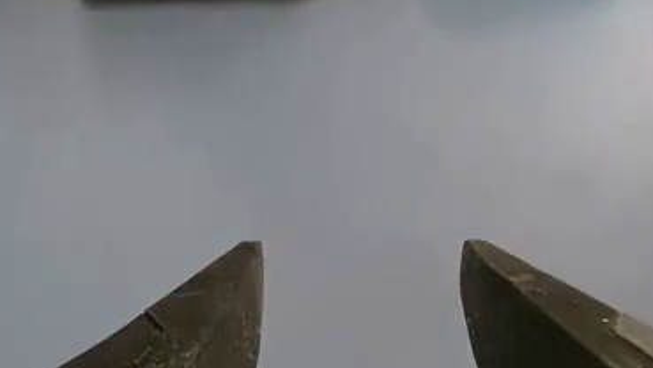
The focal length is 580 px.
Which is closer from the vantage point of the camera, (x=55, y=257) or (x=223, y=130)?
(x=55, y=257)

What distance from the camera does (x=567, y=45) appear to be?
369 millimetres

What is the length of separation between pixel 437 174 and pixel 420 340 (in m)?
0.09

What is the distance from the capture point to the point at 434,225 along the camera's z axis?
293 mm

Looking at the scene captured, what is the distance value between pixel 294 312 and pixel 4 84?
0.774ft

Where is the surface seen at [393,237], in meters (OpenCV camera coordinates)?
(0.033, 0.027, 0.289)

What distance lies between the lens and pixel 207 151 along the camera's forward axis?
12.63 inches

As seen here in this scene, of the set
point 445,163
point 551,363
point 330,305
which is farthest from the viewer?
point 445,163

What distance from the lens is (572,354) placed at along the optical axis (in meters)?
0.07

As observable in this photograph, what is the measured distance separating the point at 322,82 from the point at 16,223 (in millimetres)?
186

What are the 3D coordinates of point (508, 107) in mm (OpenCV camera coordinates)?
(107, -45, 340)

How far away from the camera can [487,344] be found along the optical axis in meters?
0.10

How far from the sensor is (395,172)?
1.025 ft

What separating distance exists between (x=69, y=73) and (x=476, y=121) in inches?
9.83

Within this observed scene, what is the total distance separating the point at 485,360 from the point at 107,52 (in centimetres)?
33.7

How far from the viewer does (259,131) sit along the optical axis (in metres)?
0.33

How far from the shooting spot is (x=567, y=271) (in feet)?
0.91

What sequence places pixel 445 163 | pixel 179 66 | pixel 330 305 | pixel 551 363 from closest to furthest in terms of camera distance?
pixel 551 363 → pixel 330 305 → pixel 445 163 → pixel 179 66

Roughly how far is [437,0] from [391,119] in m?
0.11

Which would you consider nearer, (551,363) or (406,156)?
(551,363)

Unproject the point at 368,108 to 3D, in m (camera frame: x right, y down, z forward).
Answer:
(0.025, -0.044, 0.339)

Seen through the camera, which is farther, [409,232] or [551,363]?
[409,232]

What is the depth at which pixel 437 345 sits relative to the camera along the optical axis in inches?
10.15
